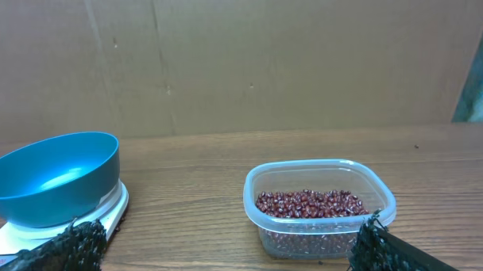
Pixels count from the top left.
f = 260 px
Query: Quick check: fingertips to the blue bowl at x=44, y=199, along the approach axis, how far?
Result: 15.4 centimeters in the pointing direction.
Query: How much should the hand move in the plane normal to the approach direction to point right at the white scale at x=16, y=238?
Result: It's 27.4 centimeters to the left and 17.5 centimeters down.
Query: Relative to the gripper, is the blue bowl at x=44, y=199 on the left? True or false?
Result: true
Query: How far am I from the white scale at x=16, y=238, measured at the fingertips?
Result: The white scale at x=16, y=238 is 36.6 centimeters away.
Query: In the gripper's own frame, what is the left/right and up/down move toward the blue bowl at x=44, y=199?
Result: In the gripper's frame, pointing the fingers straight at the blue bowl at x=44, y=199 calls for a shift of 20.5 centimeters to the left and 10.2 centimeters down.
